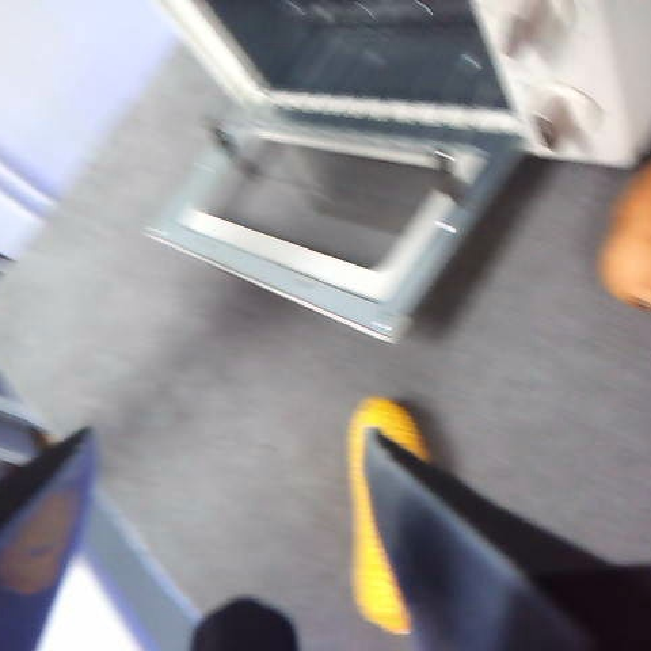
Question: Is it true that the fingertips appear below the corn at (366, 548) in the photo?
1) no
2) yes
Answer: 1) no

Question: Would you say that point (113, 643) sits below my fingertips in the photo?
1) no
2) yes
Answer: 2) yes

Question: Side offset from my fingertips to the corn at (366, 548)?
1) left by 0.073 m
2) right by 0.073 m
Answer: 2) right by 0.073 m

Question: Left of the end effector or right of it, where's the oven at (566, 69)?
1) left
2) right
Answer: 2) right

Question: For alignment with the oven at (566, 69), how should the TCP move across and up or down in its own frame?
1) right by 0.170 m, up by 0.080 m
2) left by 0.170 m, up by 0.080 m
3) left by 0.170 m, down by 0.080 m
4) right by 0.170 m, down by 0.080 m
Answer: 1) right by 0.170 m, up by 0.080 m

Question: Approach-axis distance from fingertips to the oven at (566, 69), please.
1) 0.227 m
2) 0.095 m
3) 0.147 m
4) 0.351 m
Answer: 1) 0.227 m

